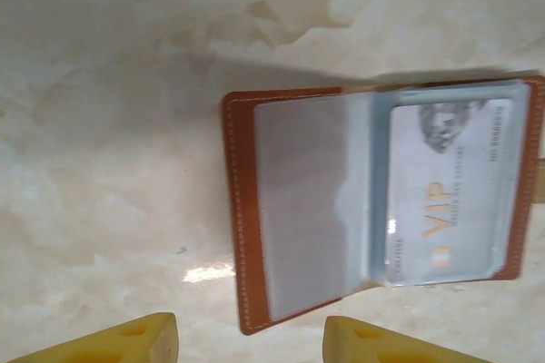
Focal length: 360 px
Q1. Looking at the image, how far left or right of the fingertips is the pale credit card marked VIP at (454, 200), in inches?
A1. 3.8in right

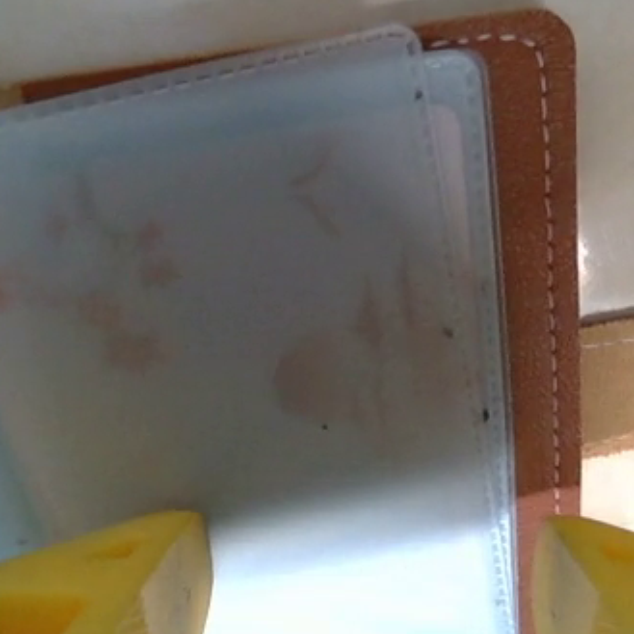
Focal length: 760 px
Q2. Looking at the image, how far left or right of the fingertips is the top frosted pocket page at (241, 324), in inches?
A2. 0.6in left

